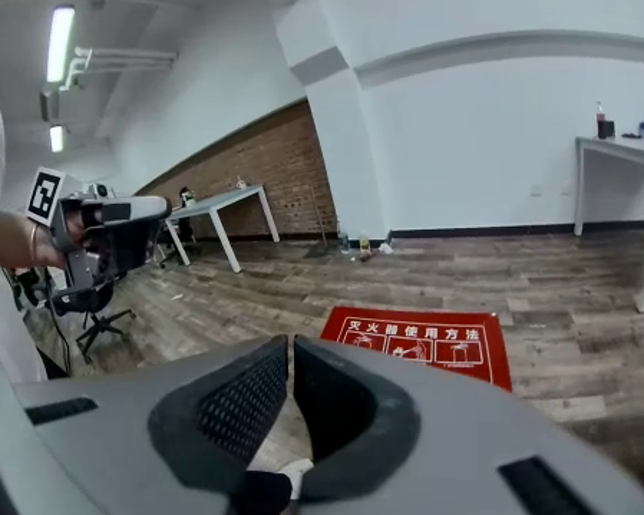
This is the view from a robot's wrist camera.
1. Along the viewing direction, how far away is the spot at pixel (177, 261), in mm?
2824
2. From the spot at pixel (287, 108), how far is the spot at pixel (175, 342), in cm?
221.7
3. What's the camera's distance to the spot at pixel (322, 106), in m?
1.476
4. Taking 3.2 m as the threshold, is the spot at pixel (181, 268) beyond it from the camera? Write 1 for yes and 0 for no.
0
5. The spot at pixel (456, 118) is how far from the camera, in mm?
1291
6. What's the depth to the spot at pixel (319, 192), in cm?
211.8
